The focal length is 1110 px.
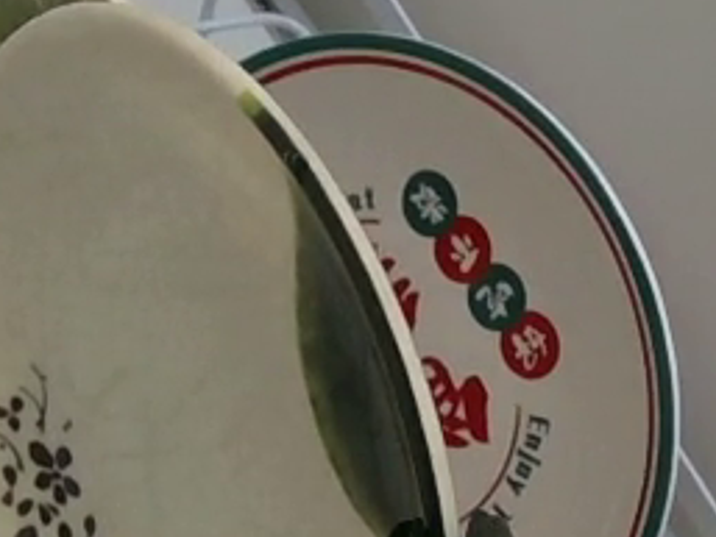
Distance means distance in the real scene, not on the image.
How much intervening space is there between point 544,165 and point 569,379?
0.050 meters

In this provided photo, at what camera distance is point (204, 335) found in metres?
0.183

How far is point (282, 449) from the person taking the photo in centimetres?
17.3

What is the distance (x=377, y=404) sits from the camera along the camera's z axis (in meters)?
0.153

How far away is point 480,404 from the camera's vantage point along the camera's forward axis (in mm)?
275

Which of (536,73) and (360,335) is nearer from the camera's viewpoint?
(360,335)

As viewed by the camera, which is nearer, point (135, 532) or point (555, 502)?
point (135, 532)

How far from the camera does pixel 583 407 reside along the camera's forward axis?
255 millimetres

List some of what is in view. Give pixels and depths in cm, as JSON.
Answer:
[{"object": "cream plate", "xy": [126, 424], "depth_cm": 20.3}, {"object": "white plate", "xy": [530, 326], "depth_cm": 26.4}]

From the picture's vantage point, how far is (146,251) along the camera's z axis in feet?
0.622

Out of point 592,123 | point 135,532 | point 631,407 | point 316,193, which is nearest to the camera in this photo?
point 316,193

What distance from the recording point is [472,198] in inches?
10.60

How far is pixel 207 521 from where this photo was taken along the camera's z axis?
0.190 metres

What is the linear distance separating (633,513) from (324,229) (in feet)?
0.425

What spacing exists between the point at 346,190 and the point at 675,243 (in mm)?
168

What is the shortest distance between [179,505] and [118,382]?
0.025m

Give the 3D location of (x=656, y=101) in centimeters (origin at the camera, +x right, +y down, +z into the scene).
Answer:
(10.7, -6.0, 39.6)

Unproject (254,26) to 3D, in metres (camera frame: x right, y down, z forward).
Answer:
(-0.041, -0.098, 0.475)
